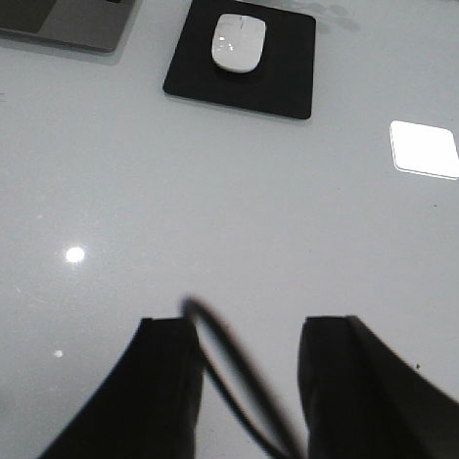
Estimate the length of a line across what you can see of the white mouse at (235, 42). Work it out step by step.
True span ≈ 5.8 cm
Edges: (212, 39), (262, 47)
Span in the image = √((262 - 212)² + (47 - 39)²) = 51 px
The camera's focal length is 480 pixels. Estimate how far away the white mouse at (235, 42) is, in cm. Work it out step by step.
Depth = focal length × true span / span in the image = 480 × 5.8 / 51 = 54.6 cm
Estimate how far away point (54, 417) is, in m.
0.320
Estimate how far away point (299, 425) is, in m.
0.338
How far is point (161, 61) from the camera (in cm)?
55.2
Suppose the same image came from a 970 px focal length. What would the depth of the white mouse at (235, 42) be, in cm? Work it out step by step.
Depth = focal length × true span / span in the image = 970 × 5.8 / 51 = 110.3 cm
